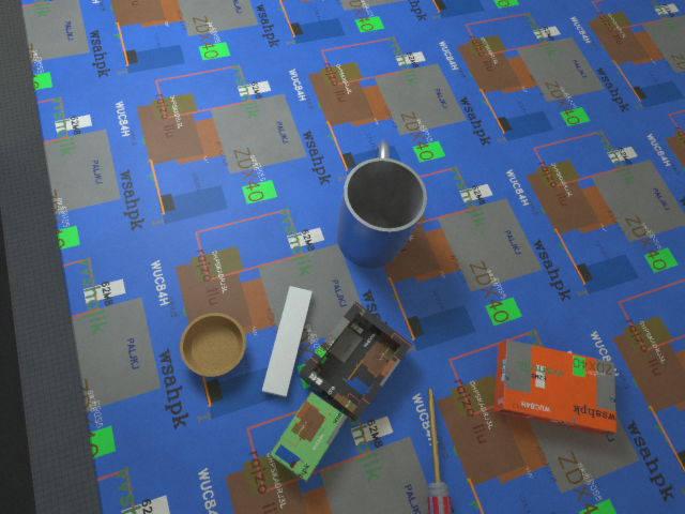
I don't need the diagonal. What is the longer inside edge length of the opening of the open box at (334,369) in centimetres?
6.4

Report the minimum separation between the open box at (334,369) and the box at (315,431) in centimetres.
0.4

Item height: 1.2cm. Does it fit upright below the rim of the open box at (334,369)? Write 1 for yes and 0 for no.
1

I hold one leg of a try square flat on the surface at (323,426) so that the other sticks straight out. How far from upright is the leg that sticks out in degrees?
0

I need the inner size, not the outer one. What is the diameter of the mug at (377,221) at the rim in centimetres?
6.5

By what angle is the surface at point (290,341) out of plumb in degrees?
90

